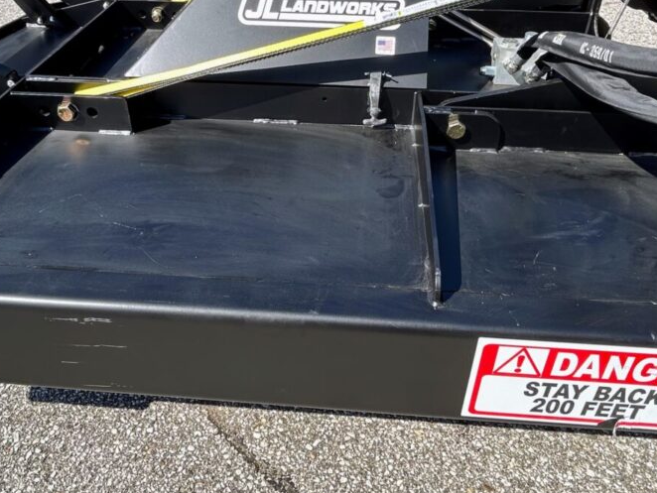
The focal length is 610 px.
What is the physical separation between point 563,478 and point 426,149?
942mm

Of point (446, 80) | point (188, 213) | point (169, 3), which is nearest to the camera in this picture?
point (188, 213)

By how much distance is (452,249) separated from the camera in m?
1.35

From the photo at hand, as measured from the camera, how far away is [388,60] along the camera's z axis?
72.8 inches

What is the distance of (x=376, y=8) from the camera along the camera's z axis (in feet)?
6.21

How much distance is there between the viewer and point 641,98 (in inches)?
45.7

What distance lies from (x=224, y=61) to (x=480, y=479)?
1283mm

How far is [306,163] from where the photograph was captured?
1.63 metres

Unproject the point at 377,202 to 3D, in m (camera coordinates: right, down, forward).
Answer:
(0.12, -0.12, 1.49)

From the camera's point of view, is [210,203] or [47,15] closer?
[210,203]

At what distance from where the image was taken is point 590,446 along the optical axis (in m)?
1.79

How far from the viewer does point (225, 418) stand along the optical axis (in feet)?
6.09

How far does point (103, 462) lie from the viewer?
5.65ft

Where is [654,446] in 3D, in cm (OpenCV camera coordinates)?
(89, 53, 179)

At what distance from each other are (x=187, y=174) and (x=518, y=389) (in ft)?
3.08

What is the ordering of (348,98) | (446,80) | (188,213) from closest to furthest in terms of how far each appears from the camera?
(188,213)
(348,98)
(446,80)

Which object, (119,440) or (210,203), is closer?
(210,203)

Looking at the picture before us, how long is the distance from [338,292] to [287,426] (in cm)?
78

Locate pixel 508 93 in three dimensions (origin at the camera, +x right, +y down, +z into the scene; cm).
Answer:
(47, -41, 158)

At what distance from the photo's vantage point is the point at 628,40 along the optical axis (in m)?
3.99

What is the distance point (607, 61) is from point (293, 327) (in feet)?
2.62

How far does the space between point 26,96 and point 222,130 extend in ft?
1.82
